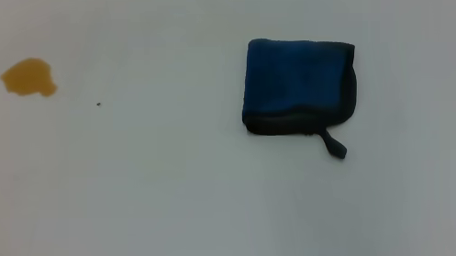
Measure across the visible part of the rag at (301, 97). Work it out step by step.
True size ≈ 11.2 cm
Edges: (244, 93), (355, 102)
Size in the image = √((355 − 244)² + (102 − 93)²) = 111 px
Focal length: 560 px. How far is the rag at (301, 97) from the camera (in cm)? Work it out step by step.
Distance = focal length × true size / size in the image = 560 × 11.2 / 111 = 56.5 cm
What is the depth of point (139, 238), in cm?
51.2
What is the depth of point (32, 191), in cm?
54.2
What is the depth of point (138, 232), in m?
0.51
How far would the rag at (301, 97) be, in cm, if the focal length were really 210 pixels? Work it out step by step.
Distance = focal length × true size / size in the image = 210 × 11.2 / 111 = 21.2 cm
